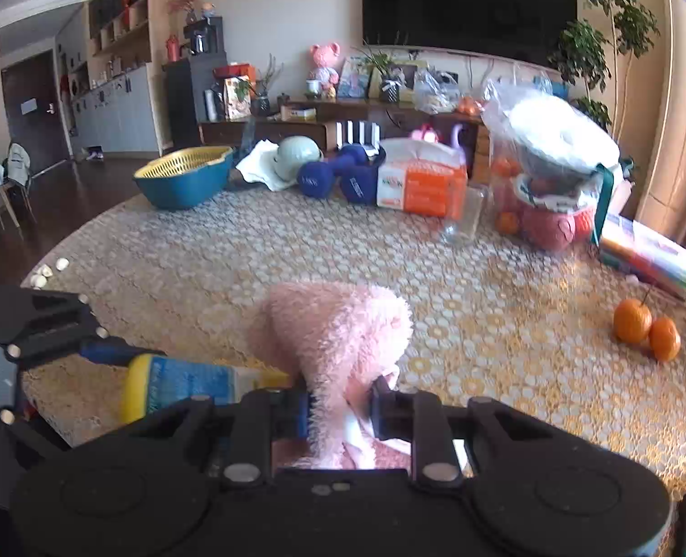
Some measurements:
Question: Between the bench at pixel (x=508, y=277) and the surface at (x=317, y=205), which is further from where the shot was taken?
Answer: the surface at (x=317, y=205)

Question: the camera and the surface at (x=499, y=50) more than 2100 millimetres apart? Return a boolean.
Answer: false

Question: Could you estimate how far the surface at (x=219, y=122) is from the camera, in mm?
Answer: 2220 millimetres

